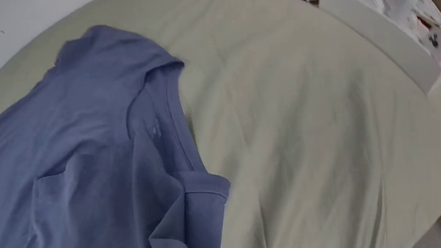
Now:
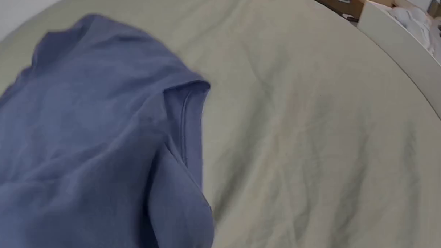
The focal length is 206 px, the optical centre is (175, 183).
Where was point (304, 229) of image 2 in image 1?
[252, 143]
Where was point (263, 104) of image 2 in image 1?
[222, 72]
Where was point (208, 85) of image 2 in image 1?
[182, 63]
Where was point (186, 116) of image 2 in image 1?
[169, 86]
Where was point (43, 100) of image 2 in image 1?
[67, 90]
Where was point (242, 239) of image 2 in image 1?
[206, 151]
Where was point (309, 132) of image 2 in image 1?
[257, 85]
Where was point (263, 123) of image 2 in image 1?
[222, 83]
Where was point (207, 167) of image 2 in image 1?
[182, 113]
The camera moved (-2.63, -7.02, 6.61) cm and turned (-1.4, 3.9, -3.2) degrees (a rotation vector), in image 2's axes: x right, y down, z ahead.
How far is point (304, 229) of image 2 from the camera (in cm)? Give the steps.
In image 1: (252, 143)
Lens distortion: too large to triangulate
Depth ≈ 12.1 cm
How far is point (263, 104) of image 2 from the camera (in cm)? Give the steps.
In image 1: (222, 72)
Lens distortion: too large to triangulate
Depth ≈ 16.2 cm
